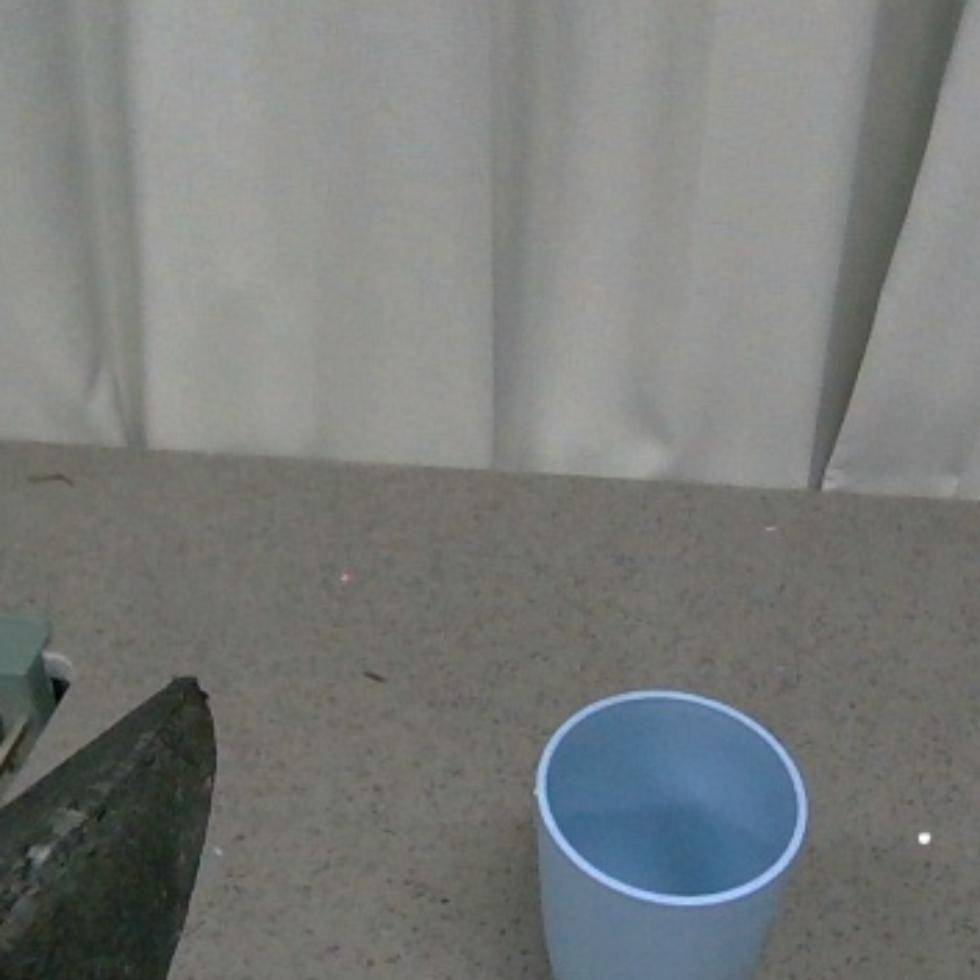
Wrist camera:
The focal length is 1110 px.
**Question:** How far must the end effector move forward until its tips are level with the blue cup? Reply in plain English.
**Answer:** Close to 20.0 centimeters.

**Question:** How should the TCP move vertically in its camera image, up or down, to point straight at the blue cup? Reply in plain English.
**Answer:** The answer is down.

